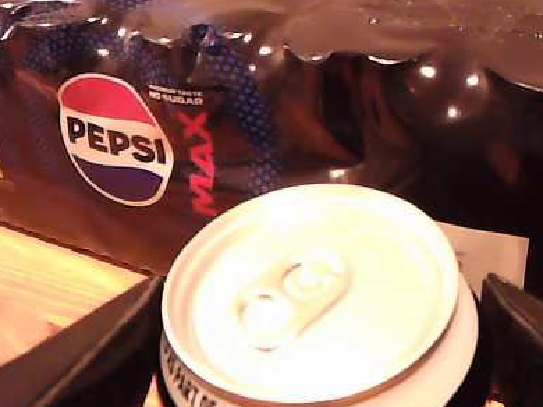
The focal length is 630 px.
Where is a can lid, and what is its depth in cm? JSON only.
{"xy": [313, 292], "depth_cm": 11.1}
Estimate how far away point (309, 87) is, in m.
0.193
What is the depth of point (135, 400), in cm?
11.4
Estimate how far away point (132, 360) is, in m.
0.113
